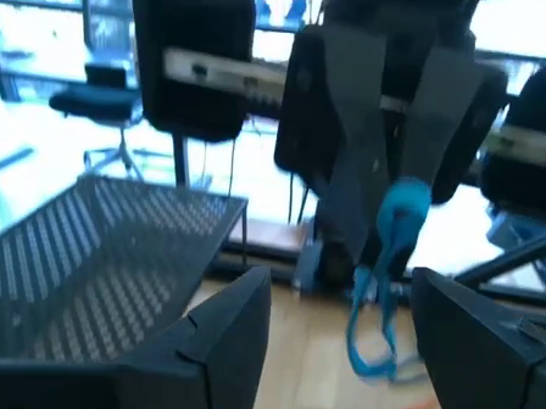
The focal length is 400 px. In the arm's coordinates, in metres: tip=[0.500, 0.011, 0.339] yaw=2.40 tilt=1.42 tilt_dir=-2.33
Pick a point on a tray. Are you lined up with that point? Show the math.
Tray: pixel (78, 284)
Where the gripper would land if lowered vertically: (339, 285)
Offset right in the image ≈ -0.205 m
Offset up in the image ≈ 0.206 m
Image right, in the arm's axes = (cos(yaw), sin(yaw)) = (cos(2.40), sin(2.40)) = (-0.737, 0.675)
Image up, in the arm's axes = (-sin(yaw), cos(yaw)) = (-0.675, -0.737)
Move = offset right * image right + offset up * image up = -0.205 * (-0.737, 0.675) + 0.206 * (-0.675, -0.737) = (0.012, -0.290) m
Target = tip + move = (0.500, 0.011) + (0.012, -0.290) = (0.512, -0.279) m
Distance to move = sqrt(0.012^2 + (-0.290)^2) = 0.290 m
Lined up (within 0.02 m)? 0.290 >= 0.02, so no
